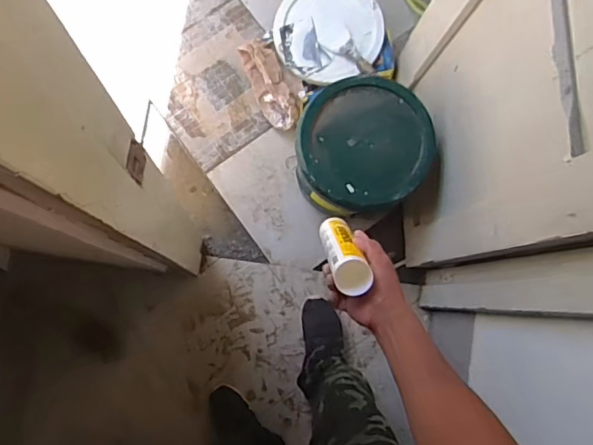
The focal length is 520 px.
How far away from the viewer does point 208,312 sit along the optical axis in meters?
1.552

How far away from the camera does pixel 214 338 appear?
60.99 inches

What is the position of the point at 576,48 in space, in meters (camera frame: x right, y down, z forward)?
(0.409, -0.260, 0.824)

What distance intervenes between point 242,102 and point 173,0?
0.484m

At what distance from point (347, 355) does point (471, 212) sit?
0.595m

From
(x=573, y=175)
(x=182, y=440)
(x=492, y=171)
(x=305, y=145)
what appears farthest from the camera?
(x=182, y=440)

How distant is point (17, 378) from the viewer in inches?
52.81

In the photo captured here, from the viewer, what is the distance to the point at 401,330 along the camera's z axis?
683 millimetres

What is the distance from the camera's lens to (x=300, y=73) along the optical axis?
64.95 inches

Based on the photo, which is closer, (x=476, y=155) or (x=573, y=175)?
(x=573, y=175)

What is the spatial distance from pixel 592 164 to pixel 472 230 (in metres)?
0.397

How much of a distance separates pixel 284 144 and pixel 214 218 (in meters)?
0.336

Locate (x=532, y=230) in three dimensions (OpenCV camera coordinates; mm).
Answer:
(388, 14, 921)

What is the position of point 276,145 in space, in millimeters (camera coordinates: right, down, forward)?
(-69, -252, 1689)

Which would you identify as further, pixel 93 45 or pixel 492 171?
pixel 93 45

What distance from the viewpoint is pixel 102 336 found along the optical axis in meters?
1.471

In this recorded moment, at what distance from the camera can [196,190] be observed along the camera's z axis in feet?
5.526

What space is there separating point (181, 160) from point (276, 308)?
1.862 feet

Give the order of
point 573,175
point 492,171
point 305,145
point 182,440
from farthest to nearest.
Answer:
point 182,440 → point 305,145 → point 492,171 → point 573,175

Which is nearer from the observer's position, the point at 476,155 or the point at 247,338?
the point at 476,155

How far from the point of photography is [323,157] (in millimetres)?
1310

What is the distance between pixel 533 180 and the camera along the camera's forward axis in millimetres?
911

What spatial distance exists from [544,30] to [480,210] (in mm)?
371
